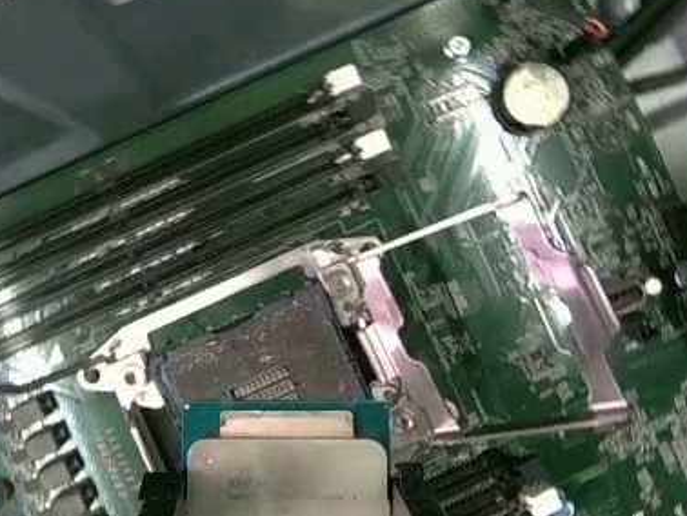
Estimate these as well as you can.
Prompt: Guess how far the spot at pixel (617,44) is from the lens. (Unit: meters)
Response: roughly 0.245 meters

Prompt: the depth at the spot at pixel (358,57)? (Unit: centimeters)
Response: roughly 22.6 centimeters

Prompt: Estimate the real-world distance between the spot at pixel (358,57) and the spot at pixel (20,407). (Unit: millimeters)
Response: roughly 150 millimeters

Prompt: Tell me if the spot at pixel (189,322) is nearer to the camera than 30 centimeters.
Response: yes

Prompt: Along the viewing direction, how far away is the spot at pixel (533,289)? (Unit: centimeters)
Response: roughly 23.5 centimeters

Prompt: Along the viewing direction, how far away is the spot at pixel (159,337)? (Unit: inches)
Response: roughly 8.7 inches

